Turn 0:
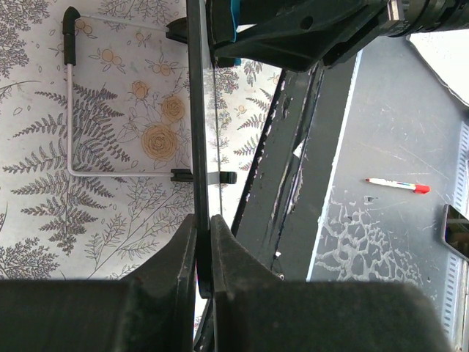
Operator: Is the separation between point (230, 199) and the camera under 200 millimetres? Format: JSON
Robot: {"estimate": false}
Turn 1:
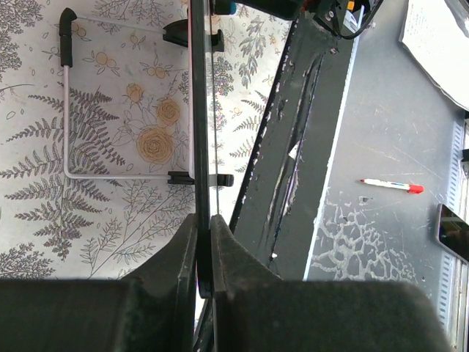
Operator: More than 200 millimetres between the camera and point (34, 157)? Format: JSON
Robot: {"estimate": true}
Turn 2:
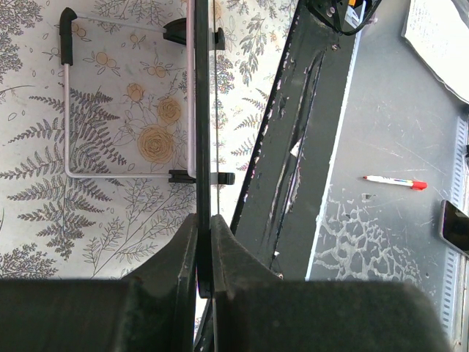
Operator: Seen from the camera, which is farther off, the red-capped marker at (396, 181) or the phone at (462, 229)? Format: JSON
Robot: {"estimate": "phone"}
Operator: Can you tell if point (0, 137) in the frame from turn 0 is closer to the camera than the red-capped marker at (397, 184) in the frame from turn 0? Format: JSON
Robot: {"estimate": true}
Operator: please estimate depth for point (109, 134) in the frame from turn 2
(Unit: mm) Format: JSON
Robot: {"estimate_mm": 294}
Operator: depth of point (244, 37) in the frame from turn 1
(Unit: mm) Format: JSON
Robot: {"estimate_mm": 407}
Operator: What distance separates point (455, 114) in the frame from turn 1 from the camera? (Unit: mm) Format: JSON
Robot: {"estimate_mm": 719}
